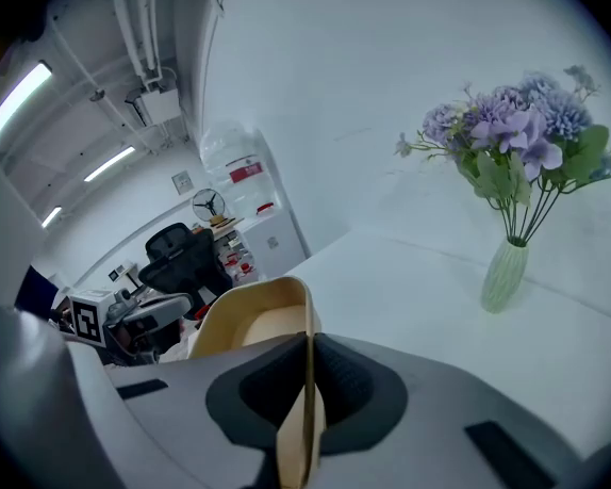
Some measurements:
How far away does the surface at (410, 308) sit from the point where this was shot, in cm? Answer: Roughly 24.1 cm
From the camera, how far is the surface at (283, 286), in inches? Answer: Roughly 5.8 in
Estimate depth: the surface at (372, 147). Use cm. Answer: Roughly 35.1 cm
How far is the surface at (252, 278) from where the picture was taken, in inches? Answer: Roughly 48.9 in
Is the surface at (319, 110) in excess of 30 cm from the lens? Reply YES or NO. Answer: YES
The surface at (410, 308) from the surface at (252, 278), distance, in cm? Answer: Roughly 118.5 cm
